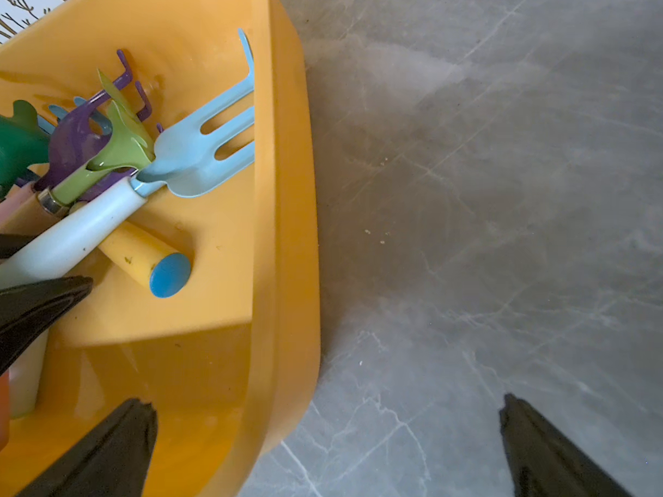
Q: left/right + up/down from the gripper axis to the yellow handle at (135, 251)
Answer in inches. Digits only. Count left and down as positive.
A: 4.0, 1.0
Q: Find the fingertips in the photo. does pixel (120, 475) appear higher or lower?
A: lower
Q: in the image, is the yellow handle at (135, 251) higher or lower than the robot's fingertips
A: higher
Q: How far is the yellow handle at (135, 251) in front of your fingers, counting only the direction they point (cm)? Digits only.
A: 11.5
